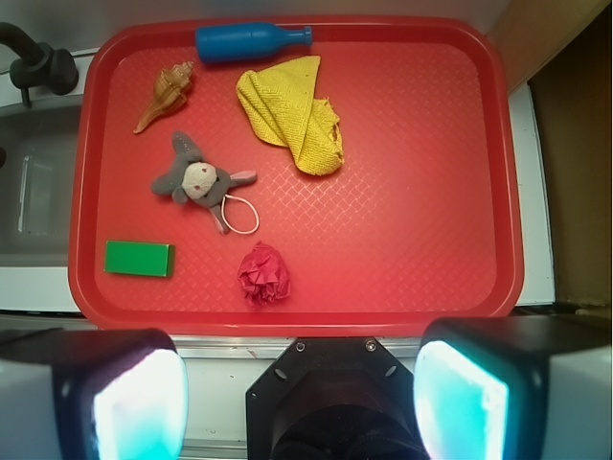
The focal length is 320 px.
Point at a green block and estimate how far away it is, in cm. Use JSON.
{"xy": [139, 259], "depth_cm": 30.0}
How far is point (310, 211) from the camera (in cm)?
31.2
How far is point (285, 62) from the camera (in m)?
0.321
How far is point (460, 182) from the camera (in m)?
0.313
